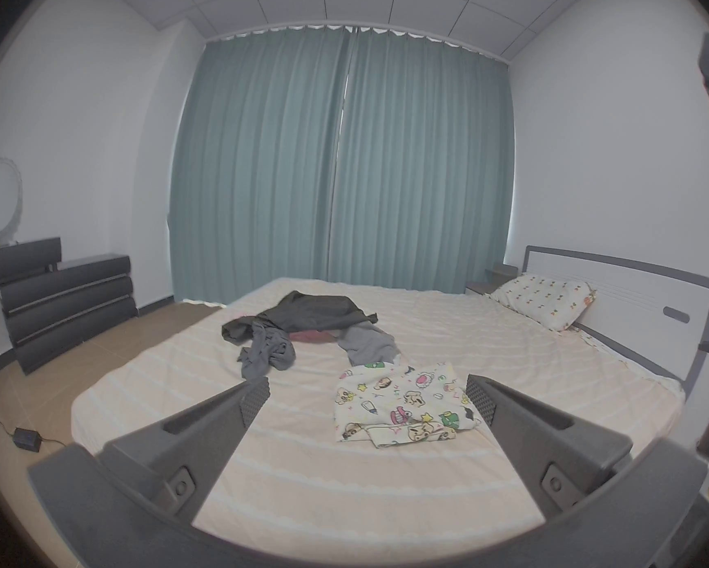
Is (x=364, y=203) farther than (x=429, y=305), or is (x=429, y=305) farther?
(x=364, y=203)

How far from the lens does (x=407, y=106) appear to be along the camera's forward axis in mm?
1451

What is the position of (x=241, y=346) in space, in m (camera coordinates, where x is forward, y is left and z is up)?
(0.619, 0.359, -0.200)

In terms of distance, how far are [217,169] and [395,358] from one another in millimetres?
2076

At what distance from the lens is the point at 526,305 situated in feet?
3.510

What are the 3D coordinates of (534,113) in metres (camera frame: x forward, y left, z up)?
(1.123, -1.555, 1.488)

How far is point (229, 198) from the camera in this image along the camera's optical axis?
1633 millimetres

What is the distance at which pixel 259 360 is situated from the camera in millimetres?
520

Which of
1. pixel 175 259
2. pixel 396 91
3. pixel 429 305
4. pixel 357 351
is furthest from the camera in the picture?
pixel 175 259

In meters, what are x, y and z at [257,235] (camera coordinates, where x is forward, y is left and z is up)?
(1.718, 0.843, 0.413)

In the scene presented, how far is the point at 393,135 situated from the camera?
1527 mm

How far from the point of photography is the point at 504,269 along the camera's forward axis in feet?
5.444

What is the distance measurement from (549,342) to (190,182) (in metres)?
2.842

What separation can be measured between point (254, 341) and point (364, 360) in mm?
322

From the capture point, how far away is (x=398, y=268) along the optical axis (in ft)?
5.954

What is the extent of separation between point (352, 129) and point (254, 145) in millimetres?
854

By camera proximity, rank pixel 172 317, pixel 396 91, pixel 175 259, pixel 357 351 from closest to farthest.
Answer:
pixel 357 351
pixel 396 91
pixel 172 317
pixel 175 259

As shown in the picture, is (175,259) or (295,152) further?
(175,259)

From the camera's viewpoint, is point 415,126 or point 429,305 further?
point 415,126

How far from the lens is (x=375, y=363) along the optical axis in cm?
52.9

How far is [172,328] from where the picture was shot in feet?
4.508

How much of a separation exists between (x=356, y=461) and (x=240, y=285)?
1880 mm

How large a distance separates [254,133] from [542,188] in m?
2.450
